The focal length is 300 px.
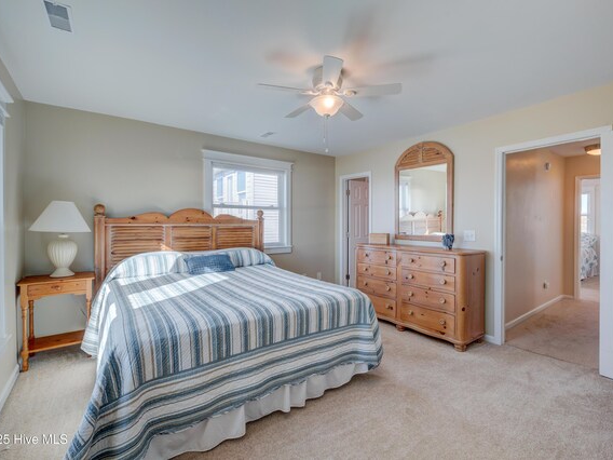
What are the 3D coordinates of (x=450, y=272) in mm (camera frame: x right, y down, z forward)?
(1537, 453, 3184)

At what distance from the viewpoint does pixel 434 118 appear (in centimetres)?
339

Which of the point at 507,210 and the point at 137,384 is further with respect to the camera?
the point at 507,210

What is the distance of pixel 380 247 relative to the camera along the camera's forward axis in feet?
13.2

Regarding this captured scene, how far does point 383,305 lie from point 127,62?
3.66 metres

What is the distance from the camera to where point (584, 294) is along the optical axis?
5249mm

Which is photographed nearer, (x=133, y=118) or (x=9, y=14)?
(x=9, y=14)

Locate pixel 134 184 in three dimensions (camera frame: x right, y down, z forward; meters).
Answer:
(-2.06, -0.55, 3.72)

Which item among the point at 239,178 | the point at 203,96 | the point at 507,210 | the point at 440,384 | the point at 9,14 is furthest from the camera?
the point at 239,178

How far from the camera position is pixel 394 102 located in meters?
2.97

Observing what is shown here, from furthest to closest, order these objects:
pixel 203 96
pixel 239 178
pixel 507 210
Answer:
1. pixel 239 178
2. pixel 507 210
3. pixel 203 96

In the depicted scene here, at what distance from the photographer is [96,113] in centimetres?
350

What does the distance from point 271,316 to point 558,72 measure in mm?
2911

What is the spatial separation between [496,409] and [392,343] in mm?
1287

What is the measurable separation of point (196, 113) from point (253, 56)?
58.8 inches

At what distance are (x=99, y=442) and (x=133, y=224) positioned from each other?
104 inches

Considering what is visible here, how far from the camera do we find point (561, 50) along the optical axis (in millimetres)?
2049

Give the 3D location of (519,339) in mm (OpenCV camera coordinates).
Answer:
(2444, 1253, 3400)

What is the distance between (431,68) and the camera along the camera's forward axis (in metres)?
2.32

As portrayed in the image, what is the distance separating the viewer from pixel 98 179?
3521 millimetres

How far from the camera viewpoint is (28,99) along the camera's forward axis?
314cm

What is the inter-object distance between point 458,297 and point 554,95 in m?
2.12

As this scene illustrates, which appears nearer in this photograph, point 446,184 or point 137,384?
point 137,384
